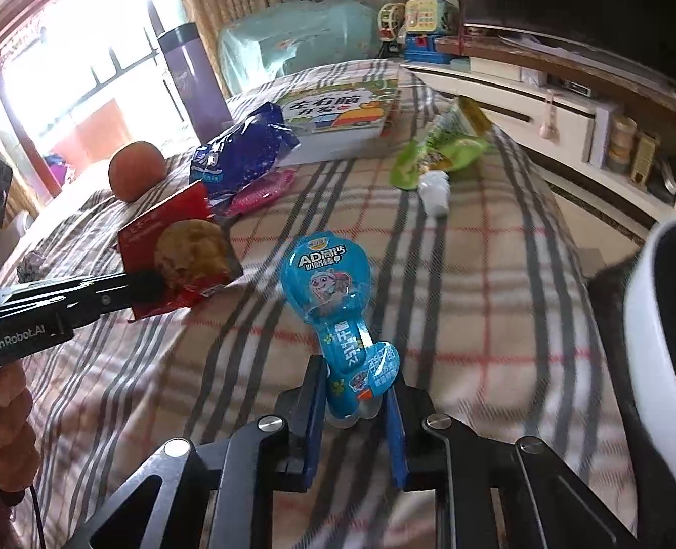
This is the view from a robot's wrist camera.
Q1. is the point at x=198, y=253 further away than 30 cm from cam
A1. no

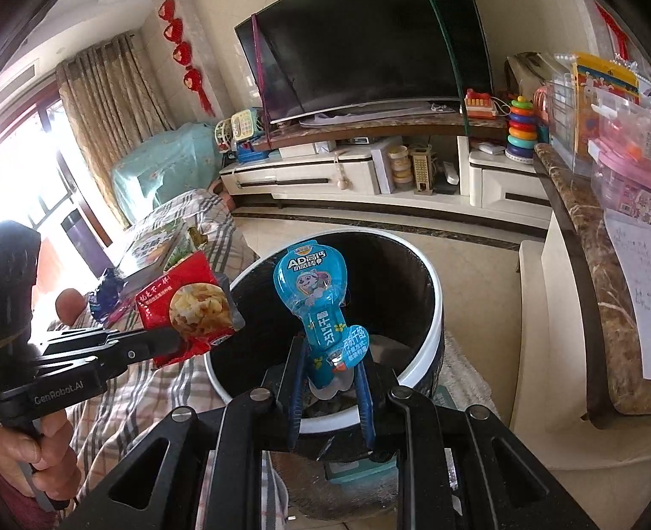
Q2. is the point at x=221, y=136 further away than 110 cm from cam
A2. yes

